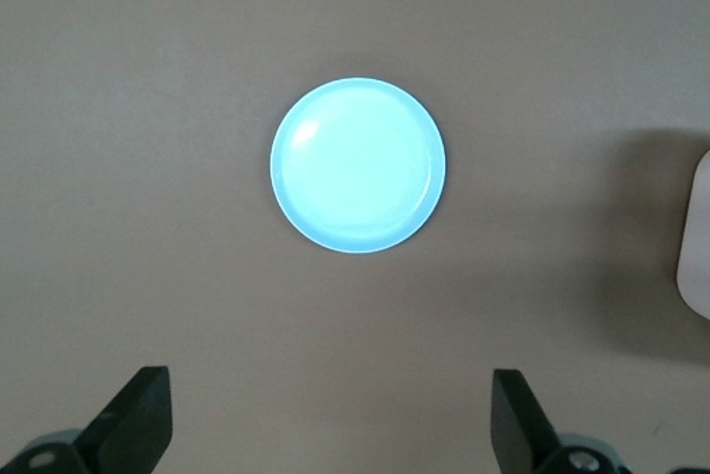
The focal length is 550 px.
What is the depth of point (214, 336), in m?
0.612
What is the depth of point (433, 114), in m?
0.596
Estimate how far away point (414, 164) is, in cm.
59.3
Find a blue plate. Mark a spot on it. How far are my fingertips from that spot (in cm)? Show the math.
Where the fingertips would meet: pixel (330, 400), depth: about 16.4 cm
Blue plate: pixel (358, 151), depth: about 59.3 cm
Forward = object depth - fingertip depth = 59.3 - 16.4 = 42.9 cm
Right of the fingertips: about 0.3 cm
Down from the fingertips: about -10.8 cm
Distance = sqrt(forward^2 + right^2 + down^2) = sqrt(42.9^2 + 0.3^2 + (-10.8)^2) = 44.2 cm
